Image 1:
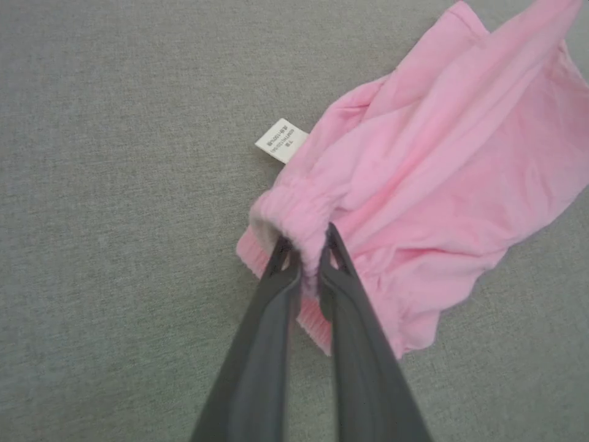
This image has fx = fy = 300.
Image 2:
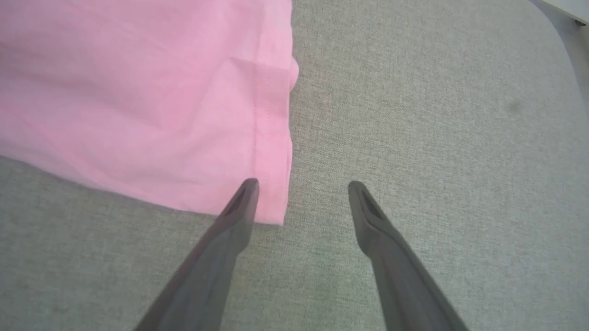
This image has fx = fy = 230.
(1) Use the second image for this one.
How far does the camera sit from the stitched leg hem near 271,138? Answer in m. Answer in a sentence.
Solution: It's about 0.130 m away.
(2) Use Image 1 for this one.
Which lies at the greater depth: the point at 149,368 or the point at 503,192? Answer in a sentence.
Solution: The point at 503,192 is deeper.
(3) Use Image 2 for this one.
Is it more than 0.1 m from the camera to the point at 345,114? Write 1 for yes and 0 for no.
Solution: 1
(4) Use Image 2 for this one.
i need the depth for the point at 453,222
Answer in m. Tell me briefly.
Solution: Roughly 0.146 m from the viewpoint.
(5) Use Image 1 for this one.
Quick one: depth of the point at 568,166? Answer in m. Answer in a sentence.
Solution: It's 0.216 m away.
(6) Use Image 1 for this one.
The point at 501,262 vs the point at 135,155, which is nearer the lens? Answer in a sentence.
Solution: The point at 135,155 is nearer.
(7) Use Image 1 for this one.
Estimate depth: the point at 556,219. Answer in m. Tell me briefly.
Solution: Maybe 0.218 m.
